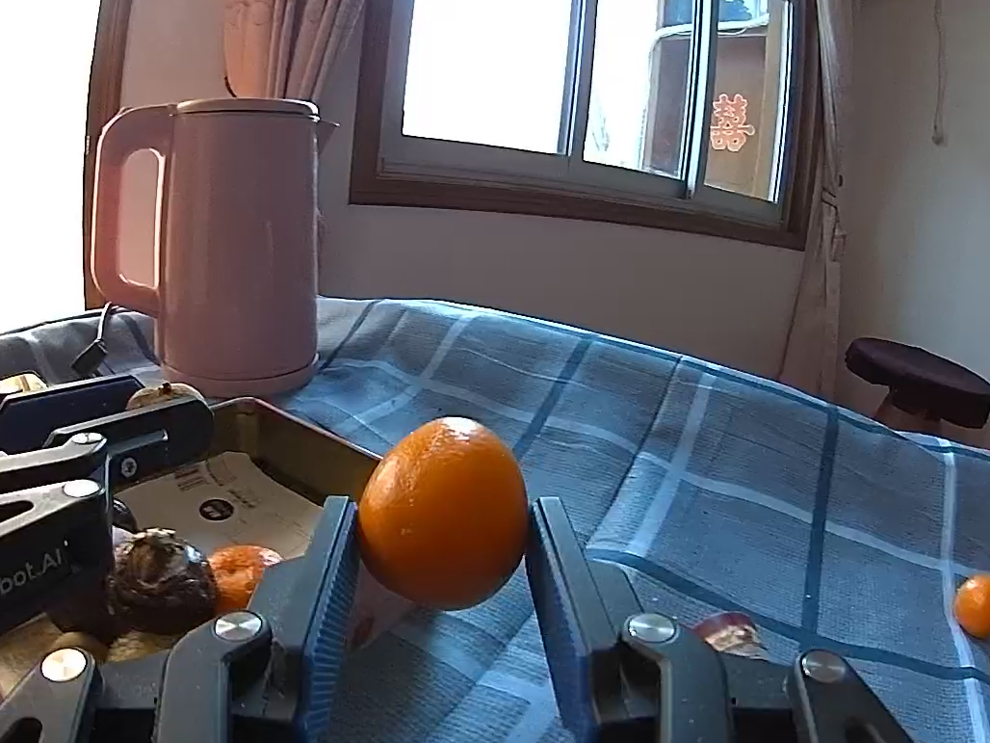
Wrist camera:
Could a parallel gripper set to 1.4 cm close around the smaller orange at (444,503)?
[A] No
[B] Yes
A
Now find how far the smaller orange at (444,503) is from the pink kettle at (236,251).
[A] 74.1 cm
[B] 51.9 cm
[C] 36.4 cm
C
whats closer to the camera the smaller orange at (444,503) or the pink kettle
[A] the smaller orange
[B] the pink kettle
A
